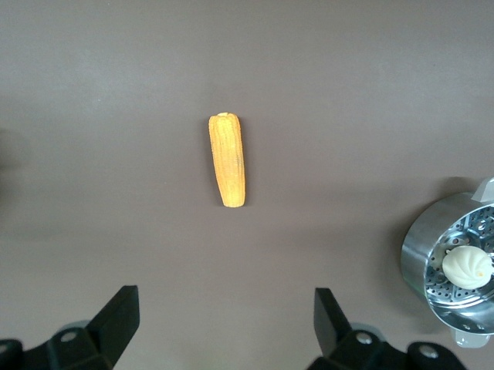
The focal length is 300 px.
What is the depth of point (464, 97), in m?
0.500
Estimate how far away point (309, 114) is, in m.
0.501
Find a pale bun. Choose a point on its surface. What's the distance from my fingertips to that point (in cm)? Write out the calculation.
Where the fingertips would meet: pixel (229, 294), depth ~ 16.4 cm
Pale bun: pixel (466, 266), depth ~ 52.1 cm
Forward = object depth - fingertip depth = 52.1 - 16.4 = 35.7 cm
Right of the fingertips ~ 39.4 cm
Down from the fingertips ~ 8.3 cm
Distance = sqrt(forward**2 + right**2 + down**2) = sqrt(35.7**2 + 39.4**2 + 8.3**2) = 53.8 cm
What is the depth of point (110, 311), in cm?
12.3
